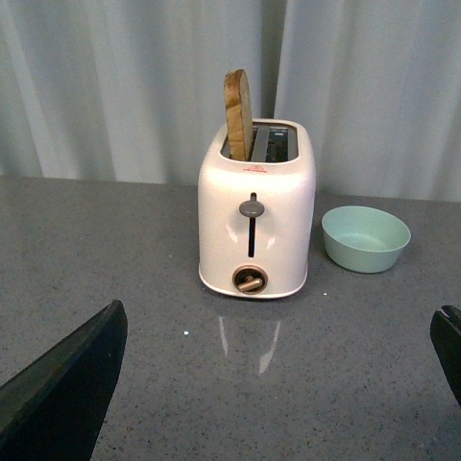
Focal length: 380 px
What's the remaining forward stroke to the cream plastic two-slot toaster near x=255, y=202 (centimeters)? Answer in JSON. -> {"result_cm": 25.5}
